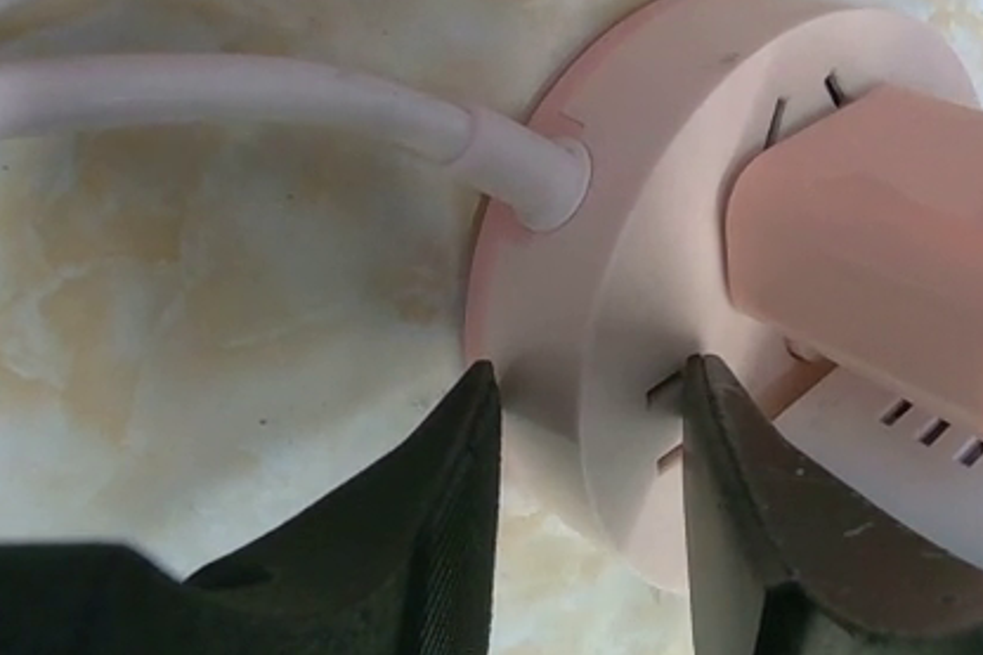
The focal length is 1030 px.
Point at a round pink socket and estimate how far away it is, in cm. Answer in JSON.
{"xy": [643, 178], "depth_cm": 13.5}
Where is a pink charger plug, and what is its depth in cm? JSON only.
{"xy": [936, 249], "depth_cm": 12.1}
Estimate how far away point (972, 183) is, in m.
0.129
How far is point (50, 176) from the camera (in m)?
0.113
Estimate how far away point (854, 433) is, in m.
0.150
